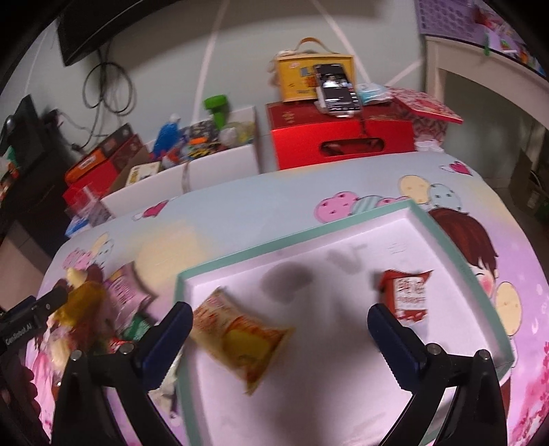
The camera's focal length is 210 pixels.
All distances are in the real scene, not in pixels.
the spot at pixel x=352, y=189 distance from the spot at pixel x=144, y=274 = 33 cm.
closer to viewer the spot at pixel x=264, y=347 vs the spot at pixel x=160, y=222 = The spot at pixel x=264, y=347.
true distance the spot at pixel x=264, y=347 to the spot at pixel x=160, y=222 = 29 cm.
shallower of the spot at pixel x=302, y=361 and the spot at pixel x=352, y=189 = The spot at pixel x=302, y=361.
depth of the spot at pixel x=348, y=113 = 36 cm.
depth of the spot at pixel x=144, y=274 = 26 cm.
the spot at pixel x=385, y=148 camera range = 39 cm.
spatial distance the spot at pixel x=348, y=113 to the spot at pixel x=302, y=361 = 44 cm.
